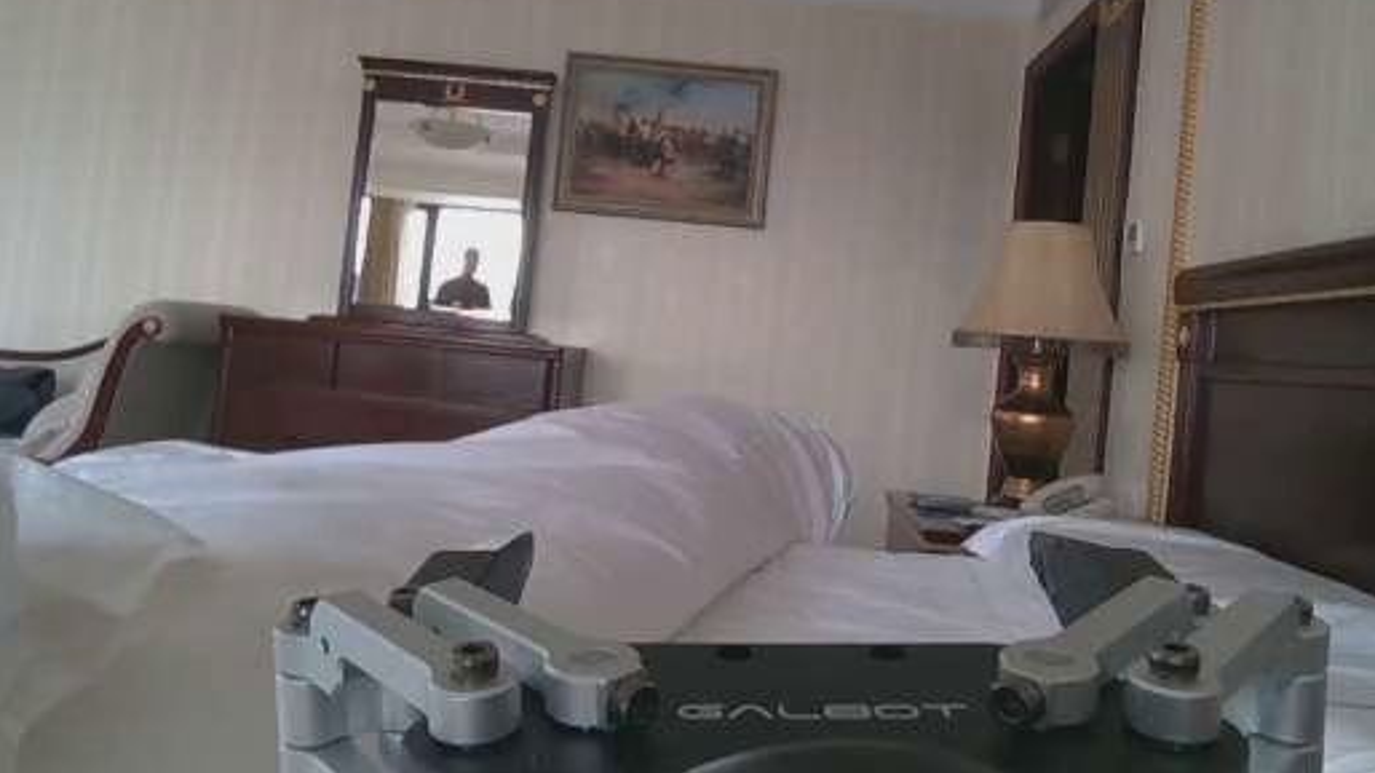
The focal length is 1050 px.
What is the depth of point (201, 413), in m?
3.696
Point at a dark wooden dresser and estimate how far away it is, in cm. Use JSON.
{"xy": [308, 383], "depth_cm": 347.5}
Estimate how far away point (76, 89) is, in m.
4.007
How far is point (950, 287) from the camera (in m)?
3.964
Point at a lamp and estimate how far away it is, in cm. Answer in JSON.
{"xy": [1041, 303], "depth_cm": 254.5}
